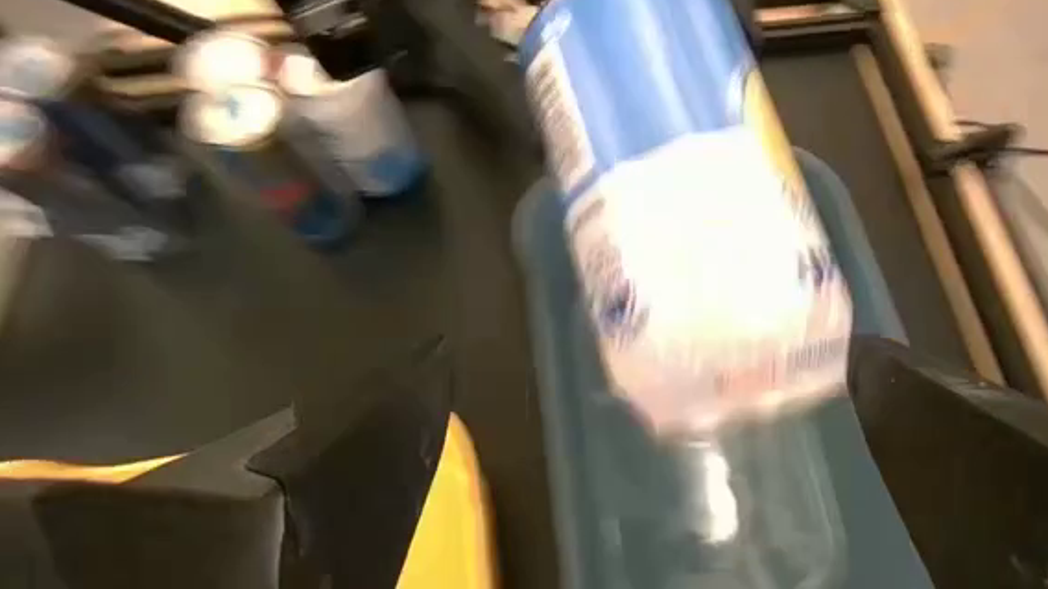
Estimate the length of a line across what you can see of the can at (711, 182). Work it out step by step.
Actual size ≈ 5.8 cm
Endpoints: (567, 228), (793, 157)
Apparent size = sqrt((793 - 567)^2 + (228 - 157)^2) = 237 px
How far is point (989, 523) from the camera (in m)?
0.074
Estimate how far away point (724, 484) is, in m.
0.381
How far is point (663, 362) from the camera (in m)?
0.135
